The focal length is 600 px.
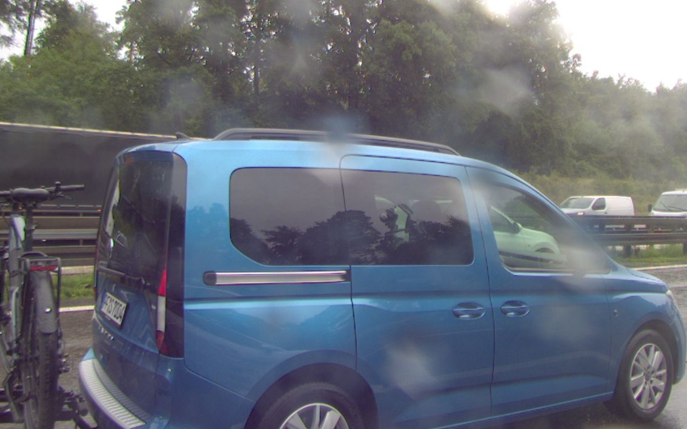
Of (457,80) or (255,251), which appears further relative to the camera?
(457,80)

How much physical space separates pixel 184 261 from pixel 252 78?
5026 centimetres

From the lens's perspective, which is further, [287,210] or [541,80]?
[541,80]

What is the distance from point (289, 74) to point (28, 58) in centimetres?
2068

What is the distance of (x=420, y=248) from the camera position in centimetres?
321

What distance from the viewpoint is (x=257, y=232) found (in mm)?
2625

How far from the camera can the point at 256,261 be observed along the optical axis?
2639 millimetres

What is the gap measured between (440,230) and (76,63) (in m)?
47.4

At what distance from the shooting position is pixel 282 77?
45.3 m

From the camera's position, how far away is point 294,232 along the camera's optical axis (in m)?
2.84

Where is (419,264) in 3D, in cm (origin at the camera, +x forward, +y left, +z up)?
(321, -40, -26)

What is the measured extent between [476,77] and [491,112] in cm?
724

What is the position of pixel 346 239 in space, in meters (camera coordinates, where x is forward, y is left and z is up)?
(2.90, -0.01, -0.11)

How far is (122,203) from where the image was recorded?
2.40m

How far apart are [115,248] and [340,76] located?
152 feet

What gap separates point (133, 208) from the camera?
247 cm

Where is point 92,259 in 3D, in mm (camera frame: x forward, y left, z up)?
(2397, 1028, -178)

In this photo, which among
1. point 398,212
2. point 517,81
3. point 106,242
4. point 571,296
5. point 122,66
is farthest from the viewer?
point 517,81

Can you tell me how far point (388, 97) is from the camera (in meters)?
59.8

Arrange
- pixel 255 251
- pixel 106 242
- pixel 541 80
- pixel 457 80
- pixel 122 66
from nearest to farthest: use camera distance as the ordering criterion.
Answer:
pixel 106 242 → pixel 255 251 → pixel 122 66 → pixel 457 80 → pixel 541 80

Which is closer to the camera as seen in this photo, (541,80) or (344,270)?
(344,270)

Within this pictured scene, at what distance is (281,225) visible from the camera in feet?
8.87

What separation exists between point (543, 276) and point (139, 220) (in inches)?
97.0
